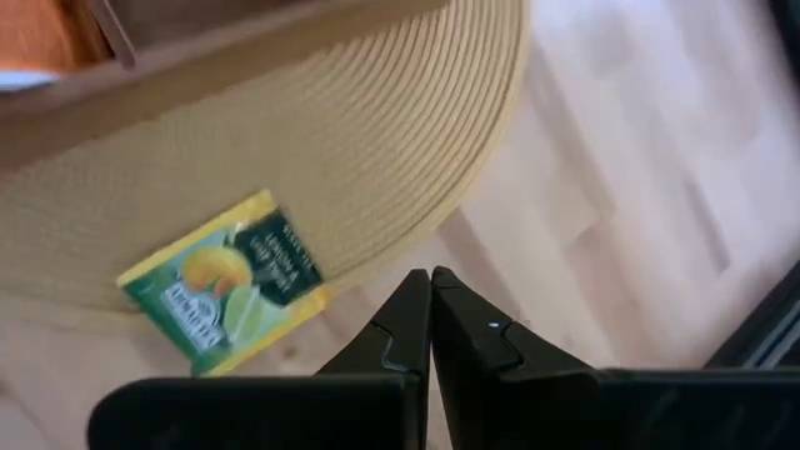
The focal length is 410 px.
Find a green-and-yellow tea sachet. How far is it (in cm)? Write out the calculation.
Position in the image: (226, 288)
Edge pixels: (162, 330), (300, 242)
Span in the image = sqrt((300 - 162)^2 + (330 - 242)^2) = 164 px
Real span ≈ 7.6 cm
Depth = focal length * real span / span in the image = 410 * 7.6 / 164 = 19.0 cm
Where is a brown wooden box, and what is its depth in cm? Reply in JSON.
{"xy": [193, 45], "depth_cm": 15.4}
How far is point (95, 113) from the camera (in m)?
0.179
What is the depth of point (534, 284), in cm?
27.0
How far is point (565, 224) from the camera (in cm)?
27.6
